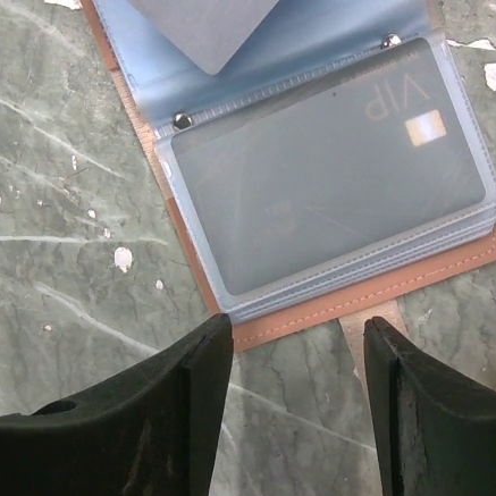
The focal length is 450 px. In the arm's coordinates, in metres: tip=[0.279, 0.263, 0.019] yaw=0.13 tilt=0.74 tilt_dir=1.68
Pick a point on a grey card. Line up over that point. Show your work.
Grey card: at (209, 28)
Where the gripper would land: (305, 313)
Offset right in the picture ≈ -0.024 m
Offset up in the picture ≈ 0.083 m
Picture right, in the arm's axes = (cos(yaw), sin(yaw)) = (cos(0.13), sin(0.13)) = (0.992, 0.130)
Picture up, in the arm's axes = (-sin(yaw), cos(yaw)) = (-0.130, 0.992)
Move = offset right × picture right + offset up × picture up = -0.024 × (0.992, 0.130) + 0.083 × (-0.130, 0.992) = (-0.035, 0.079) m
New position = tip + move = (0.279, 0.263) + (-0.035, 0.079) = (0.244, 0.342) m
Length of the move = √((-0.035)² + 0.079²) = 0.086 m
Already lined up (within 0.02 m)? 0.086 ≥ 0.02, so no
